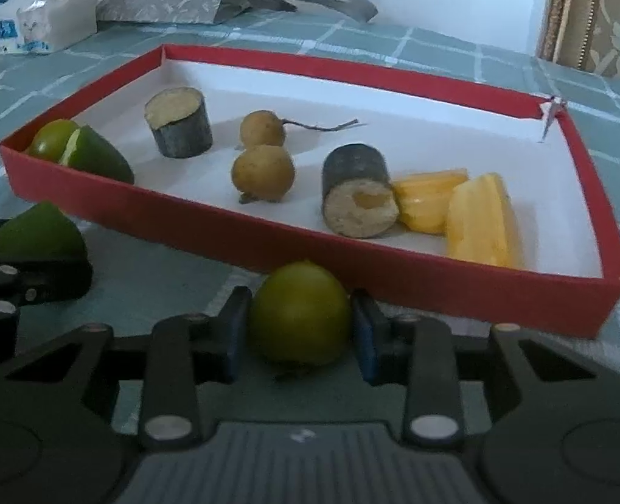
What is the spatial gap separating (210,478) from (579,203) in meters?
0.242

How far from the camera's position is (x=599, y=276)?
0.178m

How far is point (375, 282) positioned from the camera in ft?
0.579

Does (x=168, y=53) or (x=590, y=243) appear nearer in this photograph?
(x=590, y=243)

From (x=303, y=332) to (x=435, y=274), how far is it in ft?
0.211

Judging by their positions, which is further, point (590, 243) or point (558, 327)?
point (590, 243)

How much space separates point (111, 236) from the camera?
0.673ft

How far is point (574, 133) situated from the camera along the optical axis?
0.815 ft

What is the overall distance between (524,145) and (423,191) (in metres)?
0.139

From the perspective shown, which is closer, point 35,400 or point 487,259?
point 35,400

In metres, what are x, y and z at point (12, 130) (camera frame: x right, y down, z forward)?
(-0.226, -0.084, 0.281)

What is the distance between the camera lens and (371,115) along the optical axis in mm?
313

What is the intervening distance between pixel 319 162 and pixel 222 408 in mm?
162

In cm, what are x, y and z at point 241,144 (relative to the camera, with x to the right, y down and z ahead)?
(-4.2, -6.6, 27.2)

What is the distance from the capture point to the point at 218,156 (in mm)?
263

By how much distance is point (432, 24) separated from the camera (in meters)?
0.674

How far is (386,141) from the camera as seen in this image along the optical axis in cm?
28.5

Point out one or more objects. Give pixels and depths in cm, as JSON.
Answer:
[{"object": "round green fruit", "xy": [300, 313], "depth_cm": 12.6}]
